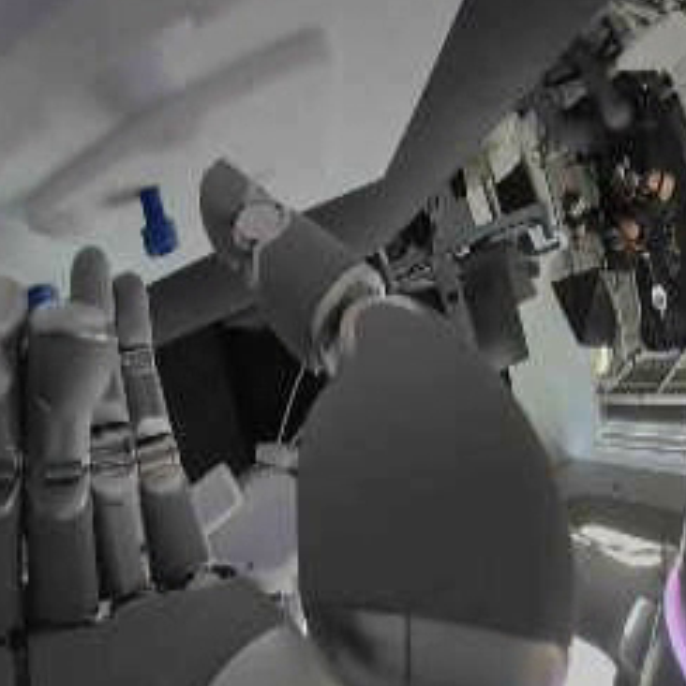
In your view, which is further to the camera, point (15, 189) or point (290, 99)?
point (290, 99)

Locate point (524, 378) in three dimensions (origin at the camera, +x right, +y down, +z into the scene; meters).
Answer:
(1.810, 0.253, 3.650)

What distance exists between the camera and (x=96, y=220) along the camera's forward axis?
0.397 ft

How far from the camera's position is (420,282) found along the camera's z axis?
1317 mm

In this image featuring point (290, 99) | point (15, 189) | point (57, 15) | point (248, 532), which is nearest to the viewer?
point (57, 15)

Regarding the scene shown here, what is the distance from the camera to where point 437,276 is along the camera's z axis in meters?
1.277

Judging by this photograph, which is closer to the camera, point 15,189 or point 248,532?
point 15,189

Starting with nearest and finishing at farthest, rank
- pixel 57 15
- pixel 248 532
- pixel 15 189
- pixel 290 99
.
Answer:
pixel 57 15, pixel 15 189, pixel 290 99, pixel 248 532

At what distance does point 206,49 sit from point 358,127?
10.1 cm

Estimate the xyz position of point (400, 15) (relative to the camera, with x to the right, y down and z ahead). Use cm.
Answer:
(2.4, -8.2, 10.7)

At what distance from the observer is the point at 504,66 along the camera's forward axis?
0.177 meters

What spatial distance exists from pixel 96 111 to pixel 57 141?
15 mm

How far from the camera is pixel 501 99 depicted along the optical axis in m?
0.220

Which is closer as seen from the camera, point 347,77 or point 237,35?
point 237,35

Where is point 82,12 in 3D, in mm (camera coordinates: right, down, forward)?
(-47, -56, 52)

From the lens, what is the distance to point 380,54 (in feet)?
0.408

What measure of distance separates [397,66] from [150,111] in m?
0.094

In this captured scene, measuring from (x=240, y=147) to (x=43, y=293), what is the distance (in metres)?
0.108

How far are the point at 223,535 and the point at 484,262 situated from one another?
53.84 inches

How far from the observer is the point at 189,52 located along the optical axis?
8.1cm

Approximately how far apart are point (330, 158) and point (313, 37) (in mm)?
92

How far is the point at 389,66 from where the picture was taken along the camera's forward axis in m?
0.133

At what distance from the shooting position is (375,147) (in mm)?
207
